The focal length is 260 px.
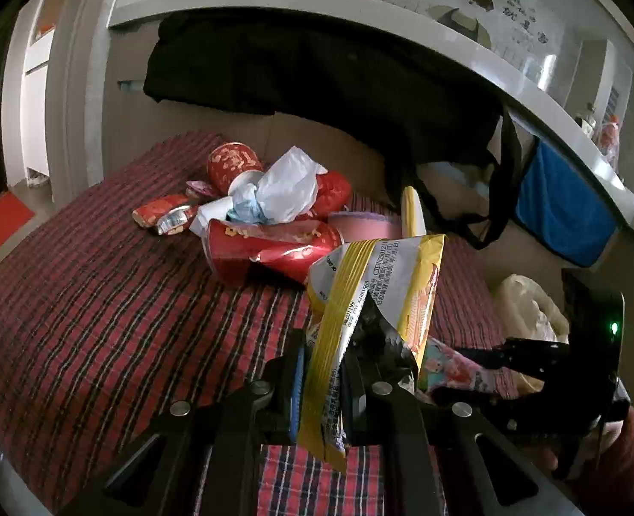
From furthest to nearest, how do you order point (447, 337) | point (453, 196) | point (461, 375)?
1. point (453, 196)
2. point (447, 337)
3. point (461, 375)

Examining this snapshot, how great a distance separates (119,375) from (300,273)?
15.0 cm

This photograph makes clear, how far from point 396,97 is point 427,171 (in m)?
0.141

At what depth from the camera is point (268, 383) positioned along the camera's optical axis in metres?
0.078

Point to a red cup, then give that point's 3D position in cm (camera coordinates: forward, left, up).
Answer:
[232, 162], at (26.9, 9.3, 10.7)

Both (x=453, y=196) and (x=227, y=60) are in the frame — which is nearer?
(x=227, y=60)

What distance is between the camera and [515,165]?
298mm

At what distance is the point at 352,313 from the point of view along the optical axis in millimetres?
95

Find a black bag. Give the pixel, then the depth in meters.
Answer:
(340, 77), 0.321 meters

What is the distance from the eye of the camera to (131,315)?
160mm

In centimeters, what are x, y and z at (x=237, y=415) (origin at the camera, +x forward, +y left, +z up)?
(6.0, 2.2, -4.2)

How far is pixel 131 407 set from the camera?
113 millimetres

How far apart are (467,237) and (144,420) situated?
20.61 inches

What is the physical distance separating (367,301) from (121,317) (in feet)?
0.586

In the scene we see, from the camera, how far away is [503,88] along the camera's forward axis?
0.878ft

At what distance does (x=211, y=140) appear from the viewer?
1.331 ft

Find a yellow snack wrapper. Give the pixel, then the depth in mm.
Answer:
(378, 287), 101 mm

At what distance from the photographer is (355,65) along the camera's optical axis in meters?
0.311

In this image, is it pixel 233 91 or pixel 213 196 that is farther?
pixel 233 91

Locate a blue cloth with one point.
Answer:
[562,217]

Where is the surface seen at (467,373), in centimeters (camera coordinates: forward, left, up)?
(18.2, -12.9, -9.8)
